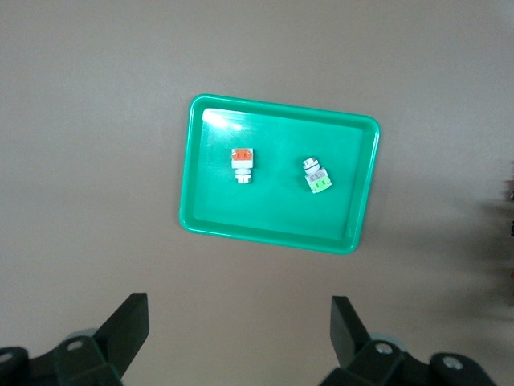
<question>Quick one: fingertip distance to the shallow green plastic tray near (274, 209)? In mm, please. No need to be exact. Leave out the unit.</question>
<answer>437</answer>
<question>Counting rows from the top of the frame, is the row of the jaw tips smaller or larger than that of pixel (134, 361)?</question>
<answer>smaller</answer>
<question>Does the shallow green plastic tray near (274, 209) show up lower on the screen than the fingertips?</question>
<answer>no</answer>
